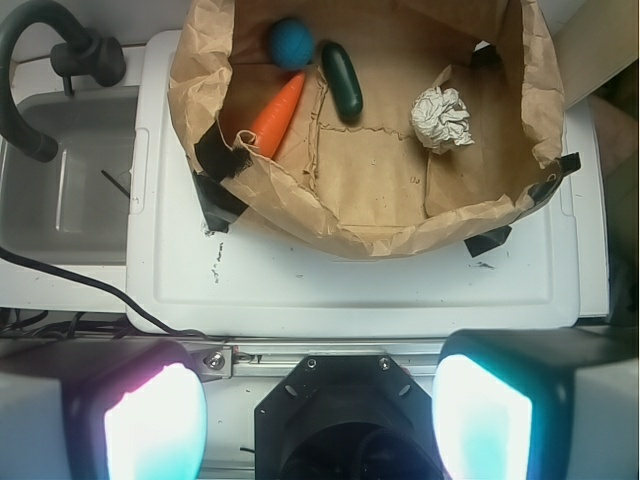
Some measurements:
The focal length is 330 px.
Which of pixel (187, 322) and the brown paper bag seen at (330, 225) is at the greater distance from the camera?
Pixel (187, 322).
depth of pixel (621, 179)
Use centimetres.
Approximately 28.9 centimetres.
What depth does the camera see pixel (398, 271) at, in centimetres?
Approximately 28.6 centimetres.
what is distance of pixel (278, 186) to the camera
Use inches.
Approximately 6.9 inches.
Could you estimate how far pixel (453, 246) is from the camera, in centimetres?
Approximately 28.6 centimetres.
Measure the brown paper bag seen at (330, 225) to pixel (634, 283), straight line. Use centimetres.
Approximately 31.7 centimetres.
